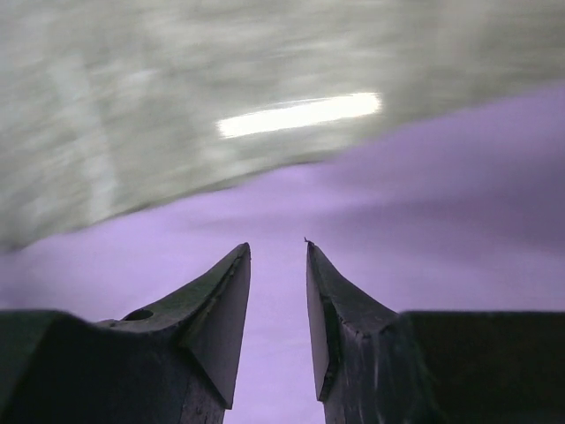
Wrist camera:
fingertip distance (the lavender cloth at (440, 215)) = 8.3 cm.
